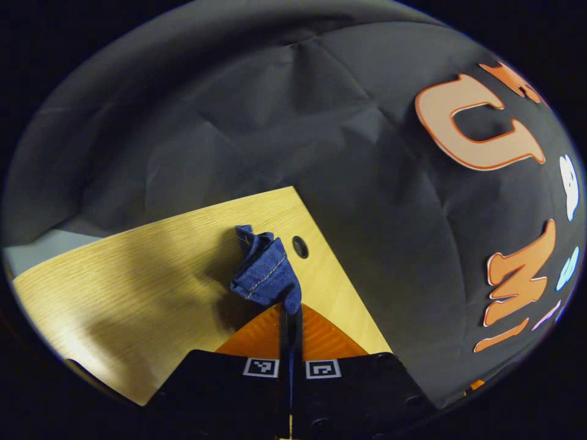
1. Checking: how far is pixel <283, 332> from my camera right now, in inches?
3.7 in.
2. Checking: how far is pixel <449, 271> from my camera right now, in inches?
15.4 in.
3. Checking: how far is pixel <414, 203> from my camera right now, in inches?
16.2 in.
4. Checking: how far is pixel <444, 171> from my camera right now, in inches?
13.6 in.
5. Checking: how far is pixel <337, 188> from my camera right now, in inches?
20.3 in.
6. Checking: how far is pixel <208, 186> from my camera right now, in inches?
23.1 in.
